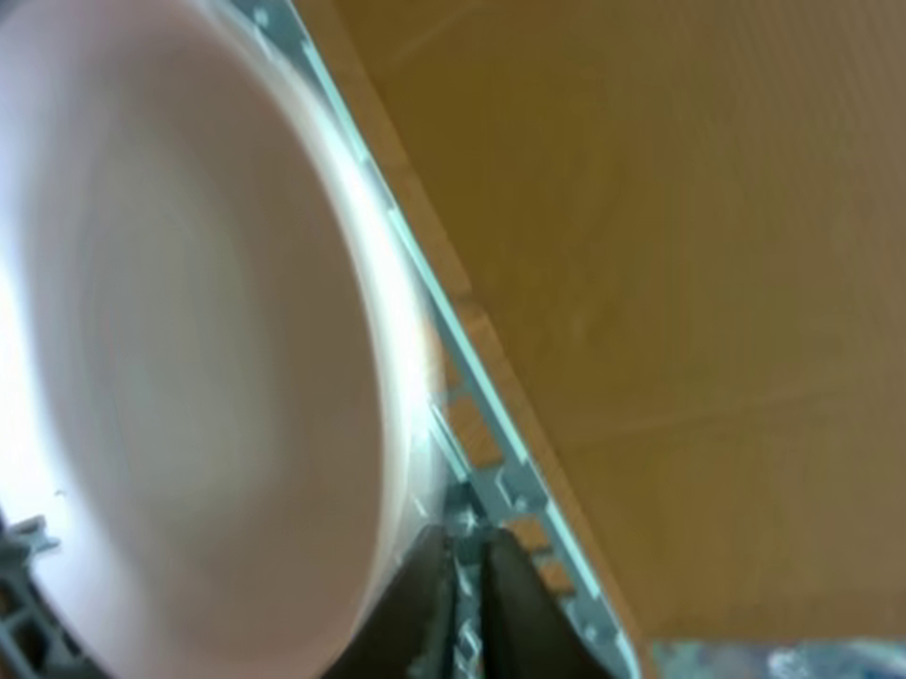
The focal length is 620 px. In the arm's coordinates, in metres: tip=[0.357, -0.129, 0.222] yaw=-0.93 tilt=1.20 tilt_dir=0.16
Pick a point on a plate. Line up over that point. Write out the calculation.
Plate: pixel (151, 323)
Going straight down, the gripper lands at: (2, 635)
Offset right in the image ≈ -0.016 m, after correcting for the viewing angle (in raw pixels, the point is right of the landing spot)
Offset up in the image ≈ 0.082 m
Image right, in the arm's axes = (cos(yaw), sin(yaw)) = (cos(-0.93), sin(-0.93)) = (0.598, -0.802)
Image up, in the arm's axes = (-sin(yaw), cos(yaw)) = (0.802, 0.598)
Move = offset right × image right + offset up × image up = -0.016 × (0.598, -0.802) + 0.082 × (0.802, 0.598) = (0.056, 0.062) m
Target = tip + move = (0.357, -0.129) + (0.056, 0.062) = (0.413, -0.067) m
Distance to move = √(0.056² + 0.062²) = 0.084 m
Already lined up (within 0.02 m)? 0.084 ≥ 0.02, so no
